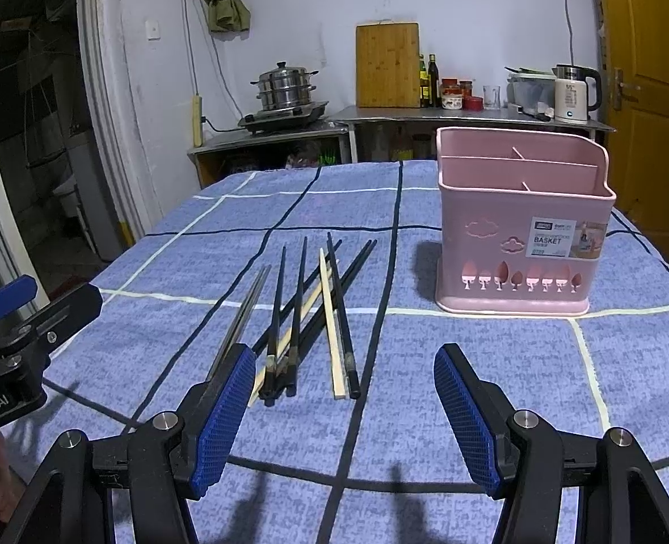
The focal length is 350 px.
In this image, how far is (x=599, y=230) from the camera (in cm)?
21.3

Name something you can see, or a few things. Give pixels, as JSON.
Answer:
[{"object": "cloth-covered table", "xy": [657, 365]}]

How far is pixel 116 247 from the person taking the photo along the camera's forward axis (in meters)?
1.778

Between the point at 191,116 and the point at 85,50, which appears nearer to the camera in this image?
the point at 85,50

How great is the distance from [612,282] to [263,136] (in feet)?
4.434

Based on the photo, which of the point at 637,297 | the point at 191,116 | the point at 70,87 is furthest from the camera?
the point at 70,87

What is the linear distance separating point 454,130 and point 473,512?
0.987 feet

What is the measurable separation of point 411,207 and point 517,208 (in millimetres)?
252

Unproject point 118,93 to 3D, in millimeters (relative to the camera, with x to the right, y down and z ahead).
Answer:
(-845, -684, 1040)

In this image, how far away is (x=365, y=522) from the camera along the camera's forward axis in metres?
0.148

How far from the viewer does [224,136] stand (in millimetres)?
1517

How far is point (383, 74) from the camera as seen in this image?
4.838 ft

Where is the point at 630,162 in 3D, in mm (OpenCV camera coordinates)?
(1322, -484, 1086)

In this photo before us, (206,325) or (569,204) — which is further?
(206,325)

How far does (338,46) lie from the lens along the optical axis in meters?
1.494

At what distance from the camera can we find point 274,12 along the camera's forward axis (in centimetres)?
144.2

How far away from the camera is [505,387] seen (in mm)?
208

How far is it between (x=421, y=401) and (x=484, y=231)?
0.435 ft
